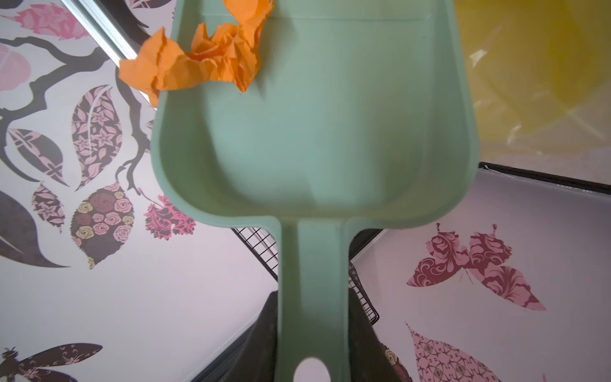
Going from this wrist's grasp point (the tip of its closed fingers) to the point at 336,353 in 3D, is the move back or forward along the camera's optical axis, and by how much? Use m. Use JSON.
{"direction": "back", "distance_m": 0.023}

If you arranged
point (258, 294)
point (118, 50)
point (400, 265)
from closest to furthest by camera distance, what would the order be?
point (118, 50) < point (400, 265) < point (258, 294)

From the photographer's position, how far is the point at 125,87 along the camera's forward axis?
0.309 m

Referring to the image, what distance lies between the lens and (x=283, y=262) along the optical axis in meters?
0.077

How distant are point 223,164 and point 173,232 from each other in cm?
33.1

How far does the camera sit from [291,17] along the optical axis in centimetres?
13.2

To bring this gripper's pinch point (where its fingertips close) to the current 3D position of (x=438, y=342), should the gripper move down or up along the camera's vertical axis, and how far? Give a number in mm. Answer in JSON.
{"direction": "down", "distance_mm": 171}

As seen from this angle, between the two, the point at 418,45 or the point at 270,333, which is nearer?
the point at 270,333

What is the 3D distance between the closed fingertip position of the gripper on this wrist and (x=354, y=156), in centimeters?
7.5

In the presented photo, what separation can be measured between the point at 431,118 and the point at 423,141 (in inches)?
0.50

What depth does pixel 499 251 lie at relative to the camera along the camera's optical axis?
14.24 inches

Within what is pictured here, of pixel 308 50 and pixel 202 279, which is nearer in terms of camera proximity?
pixel 308 50

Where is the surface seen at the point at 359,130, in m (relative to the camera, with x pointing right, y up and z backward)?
(0.029, 0.028, -0.122)

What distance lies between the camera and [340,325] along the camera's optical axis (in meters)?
0.073

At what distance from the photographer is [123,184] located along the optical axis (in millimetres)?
332

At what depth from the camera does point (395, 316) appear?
370mm

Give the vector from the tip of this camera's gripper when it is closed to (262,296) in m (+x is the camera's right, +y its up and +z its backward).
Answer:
(-0.099, -0.181, -0.373)

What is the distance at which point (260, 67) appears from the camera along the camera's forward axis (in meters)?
0.127

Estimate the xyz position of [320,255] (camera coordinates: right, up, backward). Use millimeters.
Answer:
(5, -25, -78)

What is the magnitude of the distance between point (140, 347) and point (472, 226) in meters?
0.665

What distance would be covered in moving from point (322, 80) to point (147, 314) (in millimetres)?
488

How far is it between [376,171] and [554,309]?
0.369 meters

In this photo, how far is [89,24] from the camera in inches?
10.10

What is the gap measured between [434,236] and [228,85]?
464mm

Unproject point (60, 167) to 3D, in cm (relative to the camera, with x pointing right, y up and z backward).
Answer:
(-34.9, 2.0, -30.1)

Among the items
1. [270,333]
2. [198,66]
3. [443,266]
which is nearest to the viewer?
[270,333]

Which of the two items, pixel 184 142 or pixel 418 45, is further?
pixel 418 45
